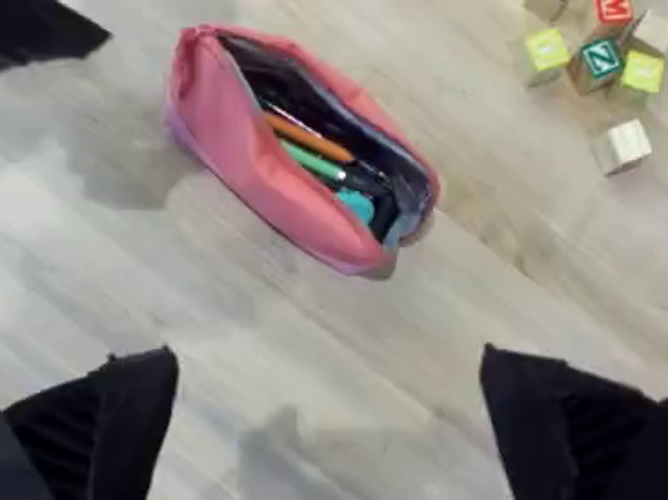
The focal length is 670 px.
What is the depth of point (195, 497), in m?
0.512
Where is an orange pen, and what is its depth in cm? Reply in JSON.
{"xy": [313, 142], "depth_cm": 50.1}
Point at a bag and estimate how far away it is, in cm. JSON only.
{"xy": [346, 202], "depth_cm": 50.5}
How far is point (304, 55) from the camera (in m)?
0.466
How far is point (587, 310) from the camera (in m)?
0.548
